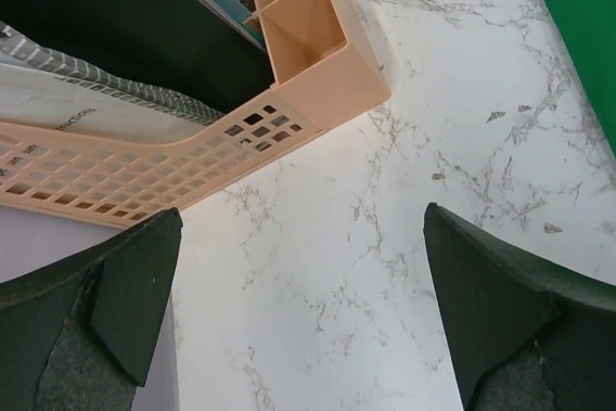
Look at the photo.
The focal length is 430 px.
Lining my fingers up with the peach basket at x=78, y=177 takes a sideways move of 193 mm left.
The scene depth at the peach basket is 363 mm.
